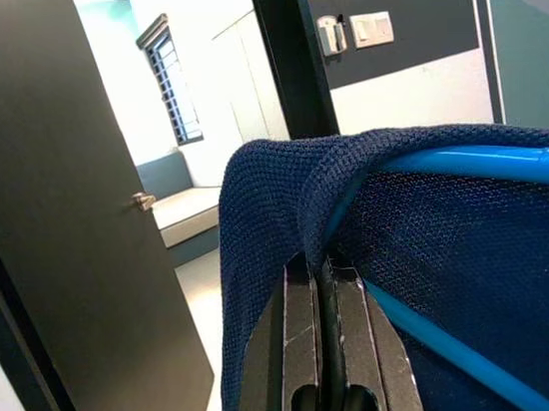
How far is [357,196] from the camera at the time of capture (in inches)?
4.07

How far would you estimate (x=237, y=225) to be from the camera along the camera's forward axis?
0.393 ft

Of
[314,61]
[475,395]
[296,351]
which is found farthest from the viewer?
[314,61]

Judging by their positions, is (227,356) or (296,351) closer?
(296,351)

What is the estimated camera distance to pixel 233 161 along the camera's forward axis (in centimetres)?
12.0

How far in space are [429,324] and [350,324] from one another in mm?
38

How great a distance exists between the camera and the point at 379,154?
8.9 centimetres

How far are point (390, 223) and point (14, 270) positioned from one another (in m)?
0.857

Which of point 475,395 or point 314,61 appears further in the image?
point 314,61

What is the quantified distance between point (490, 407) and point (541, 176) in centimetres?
6.1

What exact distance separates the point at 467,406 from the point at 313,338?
59mm

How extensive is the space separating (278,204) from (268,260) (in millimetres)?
17

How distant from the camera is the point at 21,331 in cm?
74.5

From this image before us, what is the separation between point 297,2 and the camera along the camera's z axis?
1.004 meters

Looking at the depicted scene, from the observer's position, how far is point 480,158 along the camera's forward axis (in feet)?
0.277

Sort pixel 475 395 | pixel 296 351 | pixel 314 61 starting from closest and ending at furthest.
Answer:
pixel 296 351 < pixel 475 395 < pixel 314 61

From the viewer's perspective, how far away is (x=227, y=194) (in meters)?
0.122

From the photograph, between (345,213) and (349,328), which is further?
(345,213)

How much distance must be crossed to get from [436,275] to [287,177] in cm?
4.5

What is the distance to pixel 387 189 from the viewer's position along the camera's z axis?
3.97 inches

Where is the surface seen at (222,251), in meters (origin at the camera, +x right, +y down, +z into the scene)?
(-0.016, 0.014, 0.127)

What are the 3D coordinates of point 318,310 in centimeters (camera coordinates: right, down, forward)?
(0.9, 2.2, 8.2)

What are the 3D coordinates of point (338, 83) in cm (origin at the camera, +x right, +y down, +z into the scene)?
(16.8, -32.2, 106.0)
